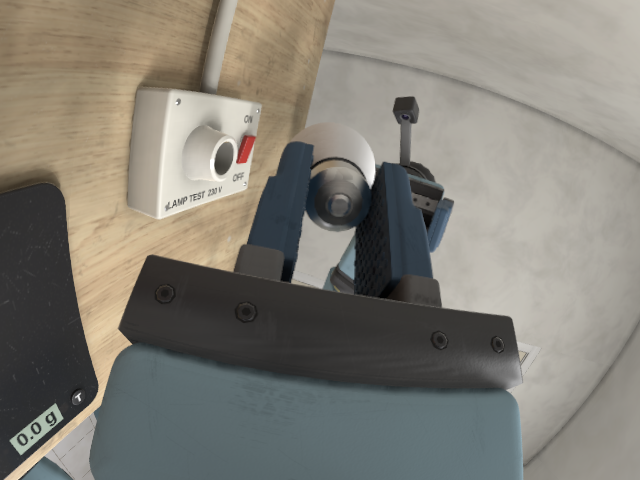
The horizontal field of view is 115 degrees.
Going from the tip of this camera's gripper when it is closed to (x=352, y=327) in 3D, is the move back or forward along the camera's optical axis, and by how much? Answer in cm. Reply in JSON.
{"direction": "back", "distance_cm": 6.4}

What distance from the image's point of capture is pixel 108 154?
216 millimetres

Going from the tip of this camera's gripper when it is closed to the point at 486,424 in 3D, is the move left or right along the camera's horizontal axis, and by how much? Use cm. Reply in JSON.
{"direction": "right", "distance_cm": 2.9}

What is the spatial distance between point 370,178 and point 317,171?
0.041 meters

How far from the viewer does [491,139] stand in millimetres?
1088

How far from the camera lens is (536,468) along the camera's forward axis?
135.4cm

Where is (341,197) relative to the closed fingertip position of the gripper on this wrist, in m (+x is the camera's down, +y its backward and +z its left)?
(0.006, 0.017, 0.000)

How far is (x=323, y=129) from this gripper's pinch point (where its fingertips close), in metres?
0.052

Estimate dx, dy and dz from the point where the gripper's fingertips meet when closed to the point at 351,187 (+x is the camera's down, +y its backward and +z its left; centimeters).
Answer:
(0.2, 1.5, -0.4)

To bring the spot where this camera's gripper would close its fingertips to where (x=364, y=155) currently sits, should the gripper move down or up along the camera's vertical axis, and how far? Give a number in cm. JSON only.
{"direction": "up", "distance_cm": 2.1}

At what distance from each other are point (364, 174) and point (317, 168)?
0.022 metres

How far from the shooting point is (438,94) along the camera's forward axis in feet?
3.604

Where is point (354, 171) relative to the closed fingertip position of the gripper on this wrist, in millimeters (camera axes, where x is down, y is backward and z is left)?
(-4, 13, -6)

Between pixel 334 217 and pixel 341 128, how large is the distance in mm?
75

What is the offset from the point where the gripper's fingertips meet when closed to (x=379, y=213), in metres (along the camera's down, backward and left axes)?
(0.012, 0.024, -0.013)

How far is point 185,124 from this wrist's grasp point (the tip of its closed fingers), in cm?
17.8

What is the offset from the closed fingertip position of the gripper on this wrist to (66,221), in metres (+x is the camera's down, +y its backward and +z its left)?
(0.008, -0.048, 0.188)

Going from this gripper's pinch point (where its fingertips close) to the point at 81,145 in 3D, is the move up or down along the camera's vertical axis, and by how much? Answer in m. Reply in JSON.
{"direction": "up", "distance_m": 0.050}

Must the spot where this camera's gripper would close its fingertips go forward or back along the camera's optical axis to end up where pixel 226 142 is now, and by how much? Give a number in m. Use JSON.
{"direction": "forward", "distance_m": 0.141}

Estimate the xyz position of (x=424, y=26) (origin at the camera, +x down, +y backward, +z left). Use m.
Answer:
(-0.521, -0.630, -0.255)
